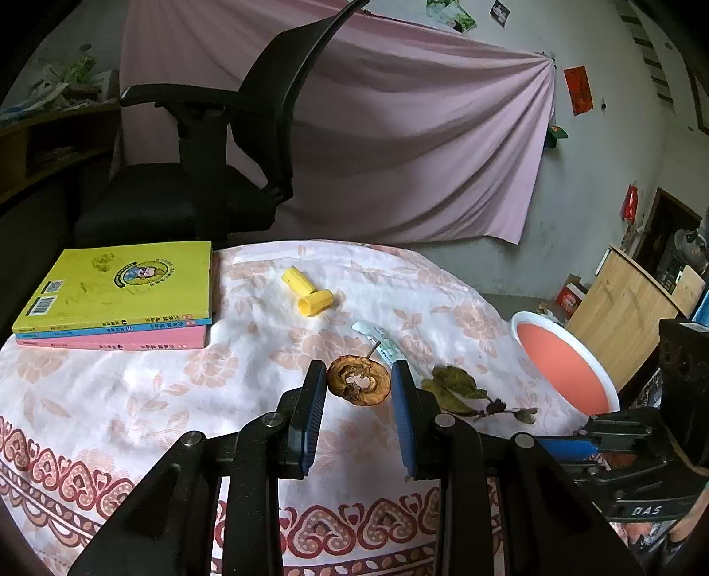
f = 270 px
relative depth the surface at (386,351) wrt the surface at (364,362) (millimeters): 83
farther from viewpoint the surface at (565,157) vs the surface at (425,157): surface at (565,157)
the surface at (303,158) range from camera (millimeters): 828
the surface at (187,231) z distance from camera (millimeters): 360
the surface at (554,317) observed depth (millimeters): 1738
